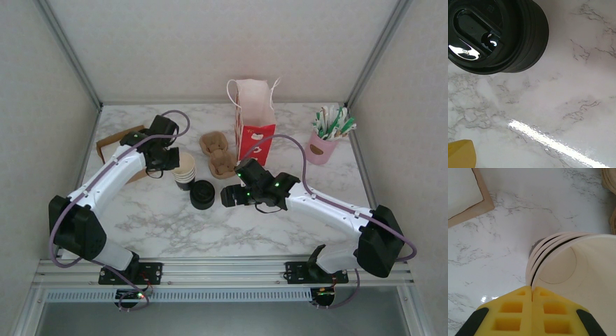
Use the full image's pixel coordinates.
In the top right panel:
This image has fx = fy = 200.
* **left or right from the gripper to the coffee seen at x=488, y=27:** left
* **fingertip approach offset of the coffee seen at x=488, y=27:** 9.1cm
